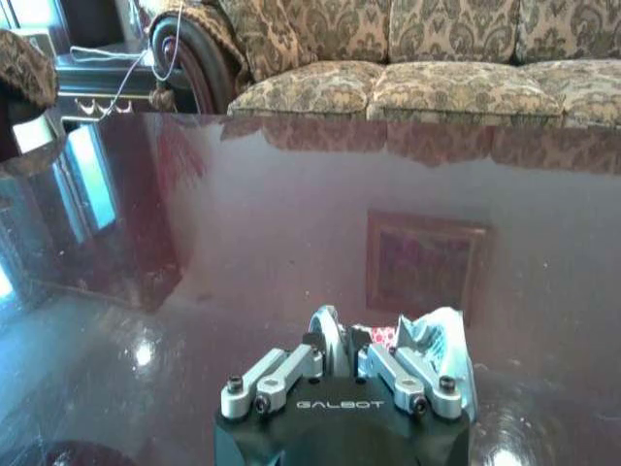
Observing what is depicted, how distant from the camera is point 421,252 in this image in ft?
1.233

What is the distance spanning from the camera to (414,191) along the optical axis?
1.588 feet

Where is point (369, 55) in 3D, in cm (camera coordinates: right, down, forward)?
(27.2, -65.8, 151.7)

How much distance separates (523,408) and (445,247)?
172 mm

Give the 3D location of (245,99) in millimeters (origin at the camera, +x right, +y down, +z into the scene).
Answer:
(-255, -392, 1190)

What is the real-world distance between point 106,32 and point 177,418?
259.5 cm

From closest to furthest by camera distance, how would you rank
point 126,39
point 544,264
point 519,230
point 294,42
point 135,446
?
point 135,446
point 544,264
point 519,230
point 294,42
point 126,39

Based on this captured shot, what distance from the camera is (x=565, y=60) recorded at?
128.3cm

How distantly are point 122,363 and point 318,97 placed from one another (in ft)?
3.152

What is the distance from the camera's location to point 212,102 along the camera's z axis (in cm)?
125.9

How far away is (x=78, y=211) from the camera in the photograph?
48.9 cm

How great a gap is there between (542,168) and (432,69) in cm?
81.8

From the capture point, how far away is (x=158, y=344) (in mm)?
298

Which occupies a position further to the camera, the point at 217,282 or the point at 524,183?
the point at 524,183

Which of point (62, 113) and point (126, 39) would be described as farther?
point (126, 39)

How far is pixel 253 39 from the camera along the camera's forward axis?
1.256 meters

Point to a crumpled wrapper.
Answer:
(435, 340)

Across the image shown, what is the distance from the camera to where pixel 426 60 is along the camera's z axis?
4.744 feet
